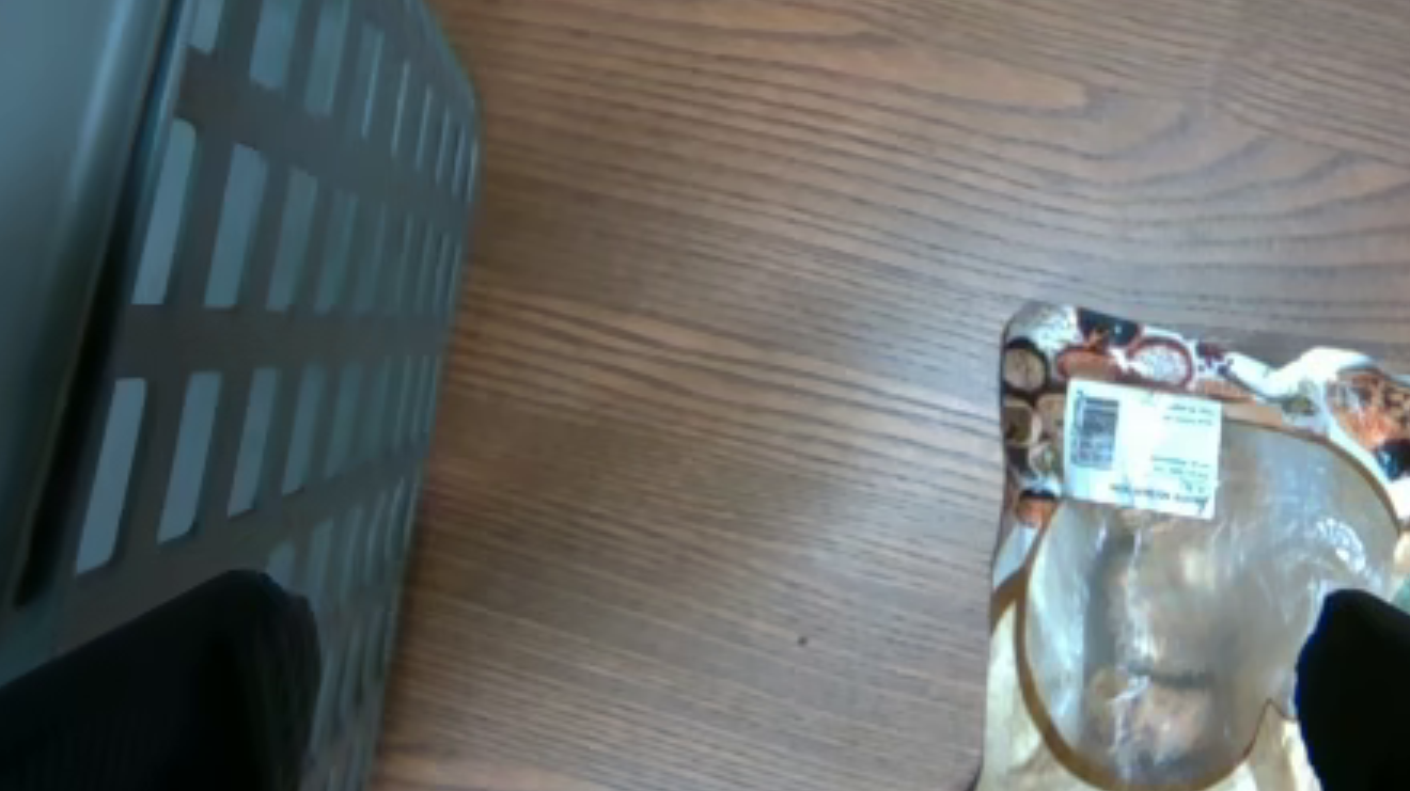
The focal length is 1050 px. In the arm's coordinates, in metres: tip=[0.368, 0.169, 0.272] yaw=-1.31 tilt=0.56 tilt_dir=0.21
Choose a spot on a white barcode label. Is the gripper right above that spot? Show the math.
White barcode label: pixel (1139, 430)
Spot straight below the gripper: (771, 442)
Offset right in the picture ≈ 0.120 m
Offset up in the picture ≈ 0.006 m
Picture right, in the arm's axes = (cos(yaw), sin(yaw)) = (cos(-1.31), sin(-1.31)) = (0.258, -0.966)
Picture up, in the arm's axes = (-sin(yaw), cos(yaw)) = (0.966, 0.258)
Move = offset right × picture right + offset up × picture up = 0.120 × (0.258, -0.966) + 0.006 × (0.966, 0.258) = (0.037, -0.114) m
New position = tip + move = (0.368, 0.169) + (0.037, -0.114) = (0.405, 0.055) m
Length of the move = √(0.037² + (-0.114)²) = 0.120 m
Lined up (within 0.02 m)? 0.120 ≥ 0.02, so no
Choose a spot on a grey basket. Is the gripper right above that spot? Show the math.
Grey basket: pixel (123, 100)
Spot straight below the gripper: (771, 442)
Offset right in the picture ≈ -0.068 m
Offset up in the picture ≈ 0.051 m
Picture right, in the arm's axes = (cos(yaw), sin(yaw)) = (cos(-1.31), sin(-1.31)) = (0.258, -0.966)
Picture up, in the arm's axes = (-sin(yaw), cos(yaw)) = (0.966, 0.258)
Move = offset right × picture right + offset up × picture up = -0.068 × (0.258, -0.966) + 0.051 × (0.966, 0.258) = (0.032, 0.079) m
New position = tip + move = (0.368, 0.169) + (0.032, 0.079) = (0.400, 0.248) m
Length of the move = √(0.032² + 0.079²) = 0.085 m
Lined up (within 0.02 m)? 0.085 ≥ 0.02, so no
